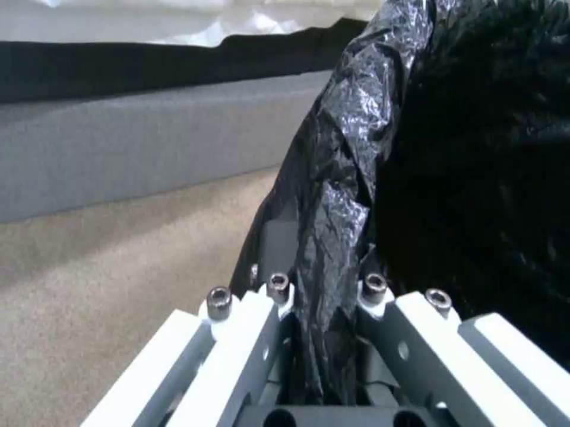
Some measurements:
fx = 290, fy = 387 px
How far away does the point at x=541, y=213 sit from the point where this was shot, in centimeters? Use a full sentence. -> Looking through the camera, the point at x=541, y=213 is about 18.9 centimeters away.
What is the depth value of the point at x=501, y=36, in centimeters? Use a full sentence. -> The point at x=501, y=36 lies at roughly 15.2 centimeters from the camera.
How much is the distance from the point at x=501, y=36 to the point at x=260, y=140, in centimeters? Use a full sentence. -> The Euclidean distance from the point at x=501, y=36 to the point at x=260, y=140 measures 49.8 centimeters.
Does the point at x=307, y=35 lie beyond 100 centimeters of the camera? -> no
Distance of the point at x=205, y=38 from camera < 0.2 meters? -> no
